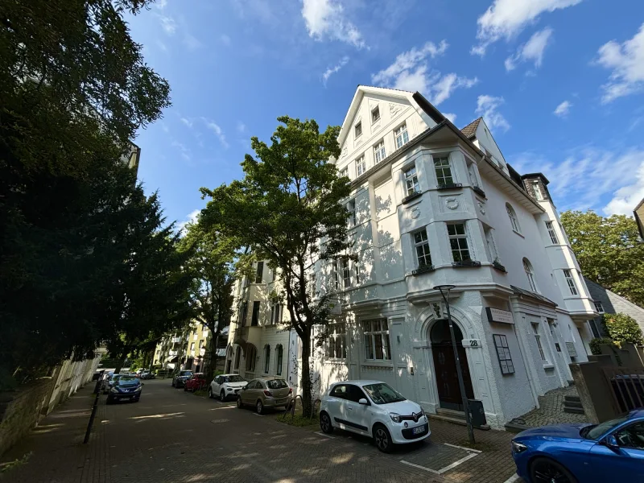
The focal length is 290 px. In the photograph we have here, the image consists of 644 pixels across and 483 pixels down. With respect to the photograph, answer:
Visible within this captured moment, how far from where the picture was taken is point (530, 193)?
2202 centimetres

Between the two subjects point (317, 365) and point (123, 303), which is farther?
point (317, 365)

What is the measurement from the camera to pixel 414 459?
720 centimetres

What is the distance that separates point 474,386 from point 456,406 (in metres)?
1.28

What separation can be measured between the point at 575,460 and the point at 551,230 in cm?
2079

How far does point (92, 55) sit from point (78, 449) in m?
10.5

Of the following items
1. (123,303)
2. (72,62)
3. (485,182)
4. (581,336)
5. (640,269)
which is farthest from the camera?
(640,269)

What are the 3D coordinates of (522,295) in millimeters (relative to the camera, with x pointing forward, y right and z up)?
(12578, 8824, -2352)

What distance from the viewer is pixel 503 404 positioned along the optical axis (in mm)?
9930

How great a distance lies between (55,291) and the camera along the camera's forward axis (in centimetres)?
614

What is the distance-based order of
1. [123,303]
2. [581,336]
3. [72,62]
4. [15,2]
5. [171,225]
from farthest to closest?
[581,336], [171,225], [123,303], [72,62], [15,2]

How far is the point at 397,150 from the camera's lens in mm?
14930

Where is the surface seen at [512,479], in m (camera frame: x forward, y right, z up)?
(5.95, 3.96, -4.95)

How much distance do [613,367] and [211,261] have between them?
77.7 ft

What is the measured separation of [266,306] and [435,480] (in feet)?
63.3

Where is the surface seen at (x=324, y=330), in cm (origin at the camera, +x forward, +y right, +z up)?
(1681, 12, -522)

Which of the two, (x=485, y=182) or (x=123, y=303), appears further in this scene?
(x=485, y=182)

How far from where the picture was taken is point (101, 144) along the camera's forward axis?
637cm

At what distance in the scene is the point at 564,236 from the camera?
20.8m

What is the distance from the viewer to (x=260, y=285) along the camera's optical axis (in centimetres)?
2503

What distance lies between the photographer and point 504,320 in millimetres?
11367

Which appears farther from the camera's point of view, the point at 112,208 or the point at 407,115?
the point at 407,115

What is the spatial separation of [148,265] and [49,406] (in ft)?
40.9
